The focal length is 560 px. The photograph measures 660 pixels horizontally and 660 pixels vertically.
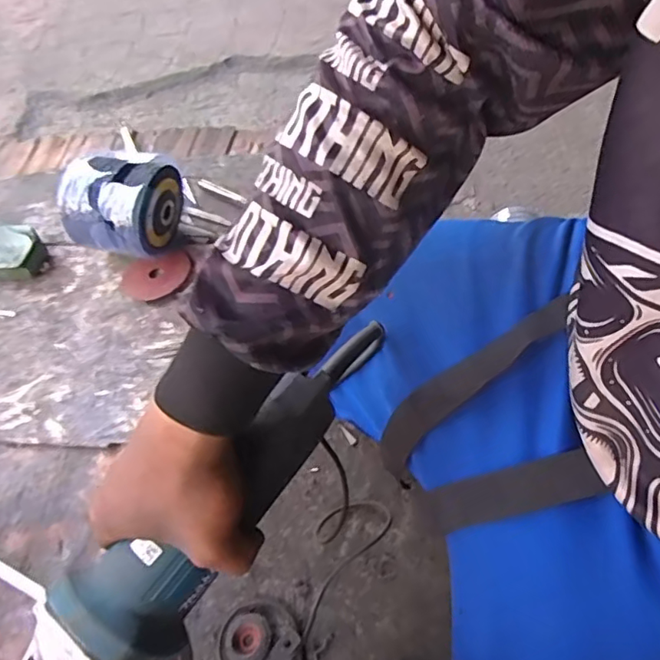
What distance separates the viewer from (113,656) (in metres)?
0.301

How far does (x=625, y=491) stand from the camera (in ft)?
0.987

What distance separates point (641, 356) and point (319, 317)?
16.5 cm

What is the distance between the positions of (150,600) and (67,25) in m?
1.707

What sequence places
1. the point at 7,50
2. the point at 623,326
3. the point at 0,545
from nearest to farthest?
the point at 623,326, the point at 0,545, the point at 7,50

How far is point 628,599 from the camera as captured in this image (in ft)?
1.027

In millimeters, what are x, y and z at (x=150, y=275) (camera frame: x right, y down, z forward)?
(-186, -58, 635)

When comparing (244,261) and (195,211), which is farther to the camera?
(195,211)

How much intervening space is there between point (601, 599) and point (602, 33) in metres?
0.313

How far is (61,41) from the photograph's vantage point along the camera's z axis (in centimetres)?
158.5

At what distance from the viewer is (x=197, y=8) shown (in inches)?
62.45

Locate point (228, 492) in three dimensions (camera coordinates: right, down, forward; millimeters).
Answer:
(-50, 85, 304)

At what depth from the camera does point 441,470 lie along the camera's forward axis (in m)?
0.392

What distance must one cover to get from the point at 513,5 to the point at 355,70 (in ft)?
0.243

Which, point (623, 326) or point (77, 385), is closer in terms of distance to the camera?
point (623, 326)

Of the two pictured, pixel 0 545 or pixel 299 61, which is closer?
pixel 0 545

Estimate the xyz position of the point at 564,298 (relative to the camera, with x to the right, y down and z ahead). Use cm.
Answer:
(16.8, -2.2, 37.5)

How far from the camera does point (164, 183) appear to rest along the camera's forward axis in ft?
1.967

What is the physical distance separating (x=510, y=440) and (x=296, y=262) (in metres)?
0.198

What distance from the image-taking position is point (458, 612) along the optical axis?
0.350 metres

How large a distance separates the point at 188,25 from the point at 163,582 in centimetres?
157.9

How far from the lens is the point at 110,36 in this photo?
1579 millimetres

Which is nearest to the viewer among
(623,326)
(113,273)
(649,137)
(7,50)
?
(649,137)
